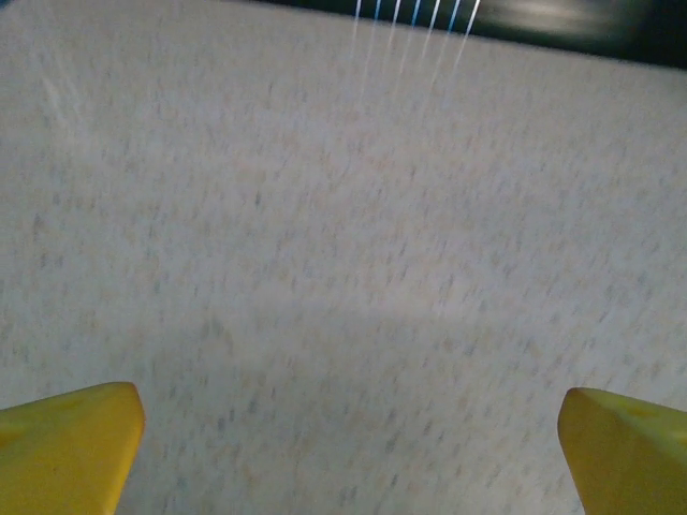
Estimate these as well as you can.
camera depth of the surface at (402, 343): 18 cm
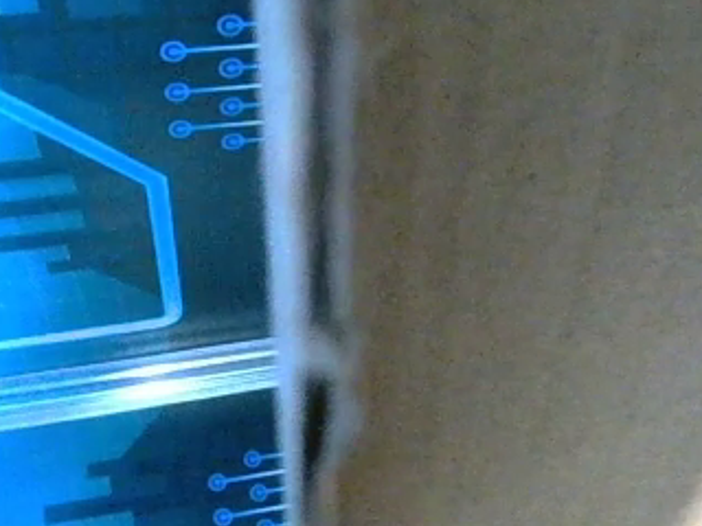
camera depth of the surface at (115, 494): 83 cm
